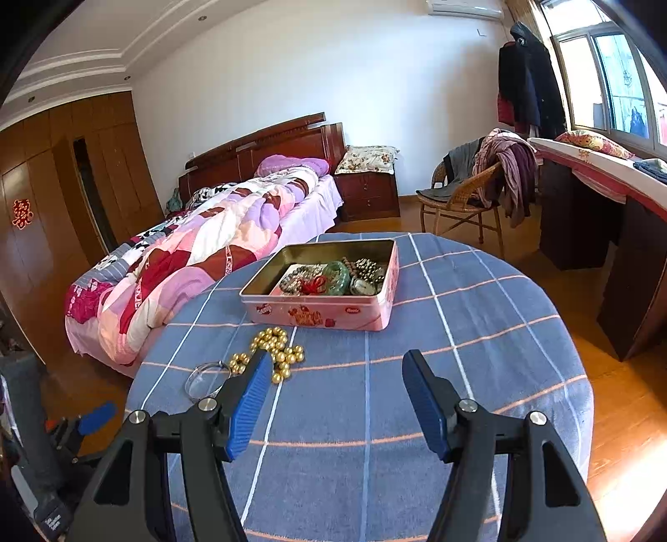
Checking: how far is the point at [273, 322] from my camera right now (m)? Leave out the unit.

0.333

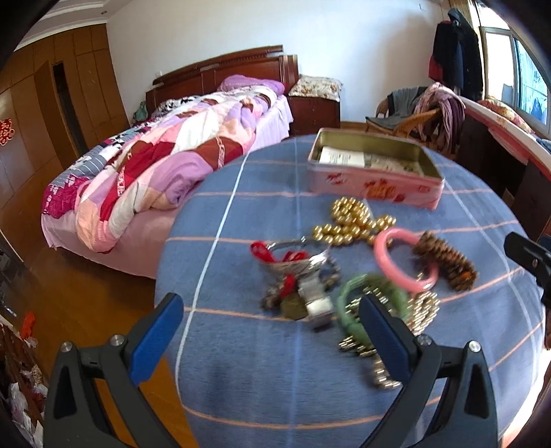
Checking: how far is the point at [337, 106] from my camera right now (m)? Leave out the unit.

1.706

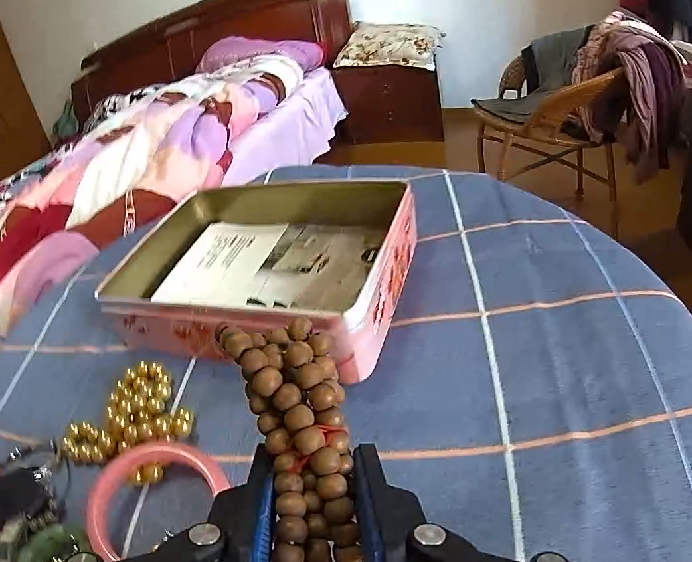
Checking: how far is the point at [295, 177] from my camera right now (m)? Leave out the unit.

0.415

